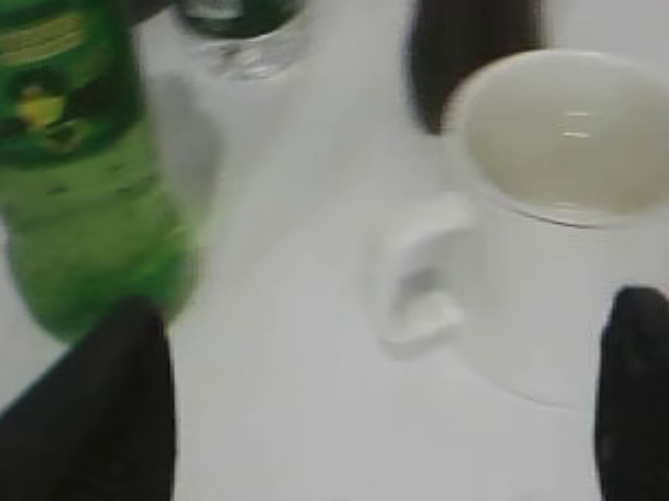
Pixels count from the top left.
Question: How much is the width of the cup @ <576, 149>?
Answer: 6.7 centimetres

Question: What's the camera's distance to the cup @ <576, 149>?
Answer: 36.6 centimetres

